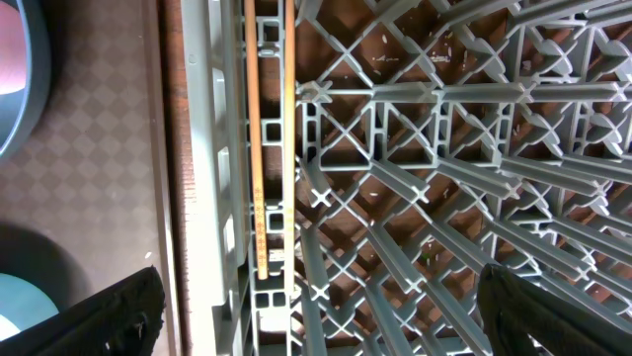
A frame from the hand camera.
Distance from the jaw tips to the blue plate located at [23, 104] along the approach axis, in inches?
4.0
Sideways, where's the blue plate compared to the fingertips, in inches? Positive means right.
-6.3
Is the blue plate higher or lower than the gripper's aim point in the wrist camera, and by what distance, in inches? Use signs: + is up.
1.4
